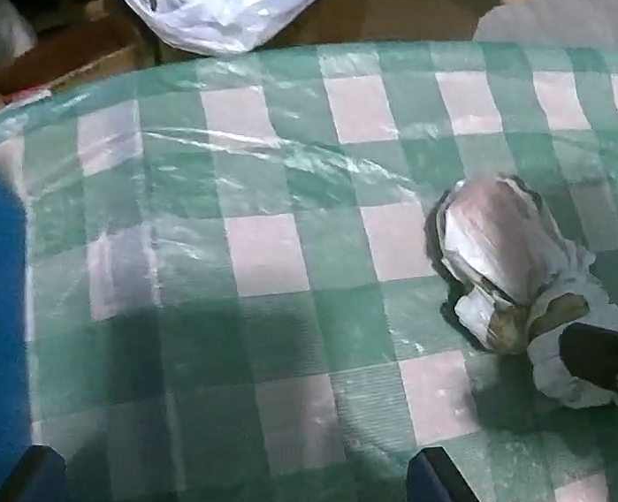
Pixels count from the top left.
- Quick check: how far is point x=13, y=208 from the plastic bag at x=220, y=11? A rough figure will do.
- Between point x=13, y=208 and the plastic bag at x=220, y=11, the distance is 24 centimetres.
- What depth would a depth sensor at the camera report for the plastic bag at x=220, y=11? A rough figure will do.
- Along the camera's viewing axis, the plastic bag at x=220, y=11 is 37 centimetres out.
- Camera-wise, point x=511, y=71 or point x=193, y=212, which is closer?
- Of point x=511, y=71 and point x=193, y=212, the one in front from the camera's view is point x=193, y=212.
